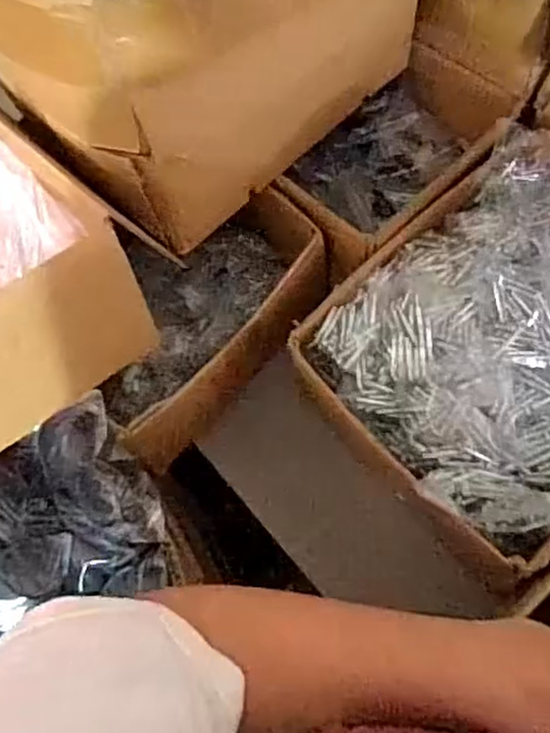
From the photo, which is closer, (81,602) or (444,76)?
(81,602)

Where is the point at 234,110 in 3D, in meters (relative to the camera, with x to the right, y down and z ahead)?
(-0.030, -0.186, 0.465)

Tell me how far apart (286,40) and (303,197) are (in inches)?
5.95

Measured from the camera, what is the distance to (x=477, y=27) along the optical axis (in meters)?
0.576

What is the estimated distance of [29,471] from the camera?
1.734 ft

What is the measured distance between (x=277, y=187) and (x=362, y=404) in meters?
0.208

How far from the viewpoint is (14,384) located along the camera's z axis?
1.523ft

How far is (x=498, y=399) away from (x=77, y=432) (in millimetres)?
316

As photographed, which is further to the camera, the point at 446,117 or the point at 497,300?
the point at 446,117

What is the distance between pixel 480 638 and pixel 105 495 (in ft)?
0.873

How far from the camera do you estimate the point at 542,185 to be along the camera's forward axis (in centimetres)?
57.2

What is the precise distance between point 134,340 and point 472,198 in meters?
0.328

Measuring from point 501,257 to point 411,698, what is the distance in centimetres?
34.3

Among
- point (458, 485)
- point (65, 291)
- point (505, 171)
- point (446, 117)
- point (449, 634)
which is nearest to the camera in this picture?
point (449, 634)

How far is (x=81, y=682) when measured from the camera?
286 mm

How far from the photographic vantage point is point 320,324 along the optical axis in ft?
1.805

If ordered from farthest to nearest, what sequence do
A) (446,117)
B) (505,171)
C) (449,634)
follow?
(446,117)
(505,171)
(449,634)

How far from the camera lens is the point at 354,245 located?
0.576 meters

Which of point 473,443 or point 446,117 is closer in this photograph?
point 473,443

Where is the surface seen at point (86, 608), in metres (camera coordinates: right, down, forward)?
(-0.093, 0.117, 0.357)

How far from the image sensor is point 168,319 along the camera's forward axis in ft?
2.058

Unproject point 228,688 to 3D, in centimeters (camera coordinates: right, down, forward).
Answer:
(-2.1, 15.3, 35.0)

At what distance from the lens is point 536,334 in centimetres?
51.9
